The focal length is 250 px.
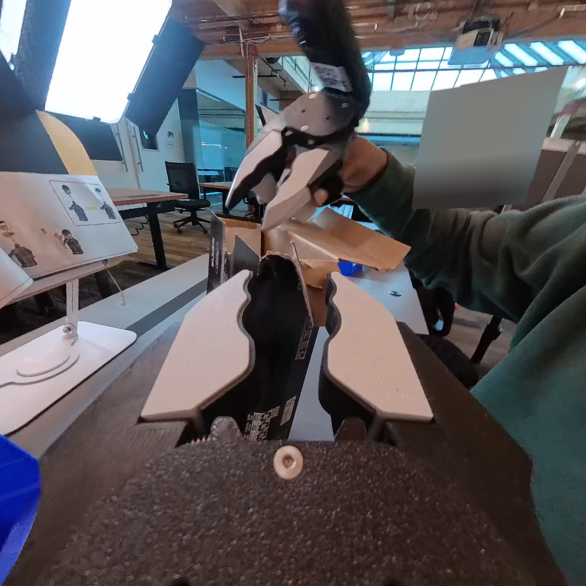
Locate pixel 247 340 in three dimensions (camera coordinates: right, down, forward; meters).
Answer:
(-0.015, 0.016, 0.082)

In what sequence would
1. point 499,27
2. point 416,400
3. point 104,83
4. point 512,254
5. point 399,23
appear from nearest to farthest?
point 416,400, point 512,254, point 104,83, point 499,27, point 399,23

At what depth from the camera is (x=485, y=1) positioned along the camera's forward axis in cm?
333.3

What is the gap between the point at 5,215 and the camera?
0.293 meters

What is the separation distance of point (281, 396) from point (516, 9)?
598.5cm

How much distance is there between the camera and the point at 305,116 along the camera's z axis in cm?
24.4

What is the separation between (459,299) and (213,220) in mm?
385

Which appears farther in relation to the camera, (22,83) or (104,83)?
(104,83)

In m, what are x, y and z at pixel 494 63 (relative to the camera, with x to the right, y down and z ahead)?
(3.581, -4.076, 4.374)

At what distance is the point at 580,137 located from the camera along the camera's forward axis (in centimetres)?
466.0

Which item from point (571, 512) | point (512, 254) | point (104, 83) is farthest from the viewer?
point (104, 83)

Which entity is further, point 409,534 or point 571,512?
point 571,512

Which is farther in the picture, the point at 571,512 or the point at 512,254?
the point at 512,254

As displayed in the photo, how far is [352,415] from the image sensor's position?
6.8 cm

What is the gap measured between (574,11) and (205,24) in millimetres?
5348

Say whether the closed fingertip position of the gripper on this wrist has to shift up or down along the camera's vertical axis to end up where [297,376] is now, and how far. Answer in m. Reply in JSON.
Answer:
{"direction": "down", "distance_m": 0.072}

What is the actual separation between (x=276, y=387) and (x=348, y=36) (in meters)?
0.274

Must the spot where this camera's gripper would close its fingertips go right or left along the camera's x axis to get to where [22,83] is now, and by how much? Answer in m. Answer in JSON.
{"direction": "left", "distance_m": 0.399}

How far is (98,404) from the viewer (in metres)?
0.062

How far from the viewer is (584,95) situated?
4.419 meters

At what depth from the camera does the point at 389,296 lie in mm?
710

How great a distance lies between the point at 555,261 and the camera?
273mm

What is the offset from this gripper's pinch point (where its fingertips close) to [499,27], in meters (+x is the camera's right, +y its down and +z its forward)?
(2.722, -3.488, 3.101)

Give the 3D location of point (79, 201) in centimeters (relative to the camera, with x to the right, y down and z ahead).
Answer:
(-32.4, -13.9, 37.4)

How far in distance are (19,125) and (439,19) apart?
5.653 meters

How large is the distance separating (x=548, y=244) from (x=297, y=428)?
38.3cm

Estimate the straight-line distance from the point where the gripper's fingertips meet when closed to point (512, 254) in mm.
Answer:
338
